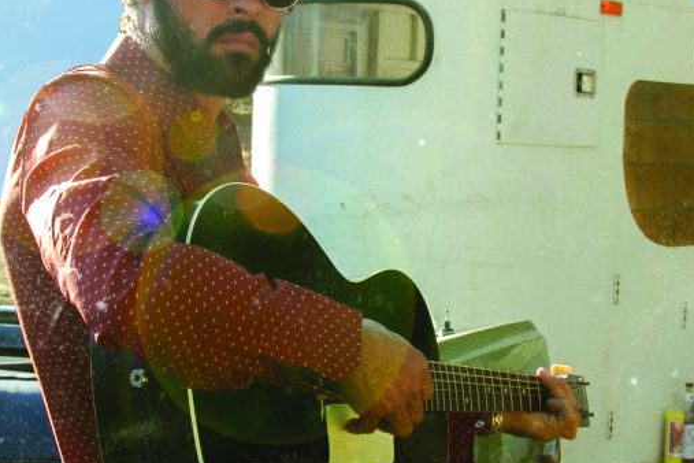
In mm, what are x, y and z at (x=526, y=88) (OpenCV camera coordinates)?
(689, -550, 4900)

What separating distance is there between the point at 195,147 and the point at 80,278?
0.54m

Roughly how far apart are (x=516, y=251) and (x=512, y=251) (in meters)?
0.02

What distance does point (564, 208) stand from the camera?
5.04 metres

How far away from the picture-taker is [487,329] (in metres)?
3.67

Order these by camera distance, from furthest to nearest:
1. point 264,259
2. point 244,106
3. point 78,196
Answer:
1. point 244,106
2. point 264,259
3. point 78,196

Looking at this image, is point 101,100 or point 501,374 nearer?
point 101,100

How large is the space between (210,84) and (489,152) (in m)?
2.89

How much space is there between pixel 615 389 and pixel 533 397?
289cm

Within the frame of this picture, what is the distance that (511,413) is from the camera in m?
2.46

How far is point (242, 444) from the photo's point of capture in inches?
73.0

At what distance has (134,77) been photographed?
199cm

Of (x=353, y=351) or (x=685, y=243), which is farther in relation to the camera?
(x=685, y=243)

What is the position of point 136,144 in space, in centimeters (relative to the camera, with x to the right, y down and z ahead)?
(-29, -12, 176)

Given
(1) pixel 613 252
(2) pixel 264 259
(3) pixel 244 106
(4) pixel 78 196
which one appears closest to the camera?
(4) pixel 78 196

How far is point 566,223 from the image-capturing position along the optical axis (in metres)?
5.05

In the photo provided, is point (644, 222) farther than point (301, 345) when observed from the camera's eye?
Yes

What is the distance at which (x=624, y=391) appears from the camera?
5.31 meters

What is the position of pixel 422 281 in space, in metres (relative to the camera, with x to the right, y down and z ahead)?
(0.29, 0.19, 4.83)

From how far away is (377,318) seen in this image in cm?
238

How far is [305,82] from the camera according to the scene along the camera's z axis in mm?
4921

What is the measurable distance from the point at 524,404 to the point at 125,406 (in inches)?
39.0

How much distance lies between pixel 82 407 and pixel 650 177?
12.8ft
